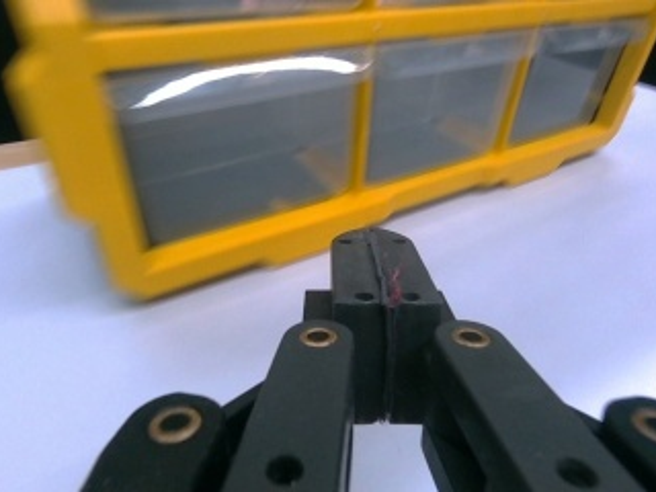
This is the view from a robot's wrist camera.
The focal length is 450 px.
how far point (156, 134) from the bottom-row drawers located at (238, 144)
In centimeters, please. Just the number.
3.7

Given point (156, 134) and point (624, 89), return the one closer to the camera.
point (156, 134)

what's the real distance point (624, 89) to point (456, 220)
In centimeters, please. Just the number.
19.1

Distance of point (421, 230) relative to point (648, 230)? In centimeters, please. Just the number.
15.1

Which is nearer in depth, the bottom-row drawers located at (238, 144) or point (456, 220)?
bottom-row drawers located at (238, 144)

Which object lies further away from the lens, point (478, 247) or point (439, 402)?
point (478, 247)

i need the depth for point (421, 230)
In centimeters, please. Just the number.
27.7

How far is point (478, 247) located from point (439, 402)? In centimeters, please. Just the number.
20.5

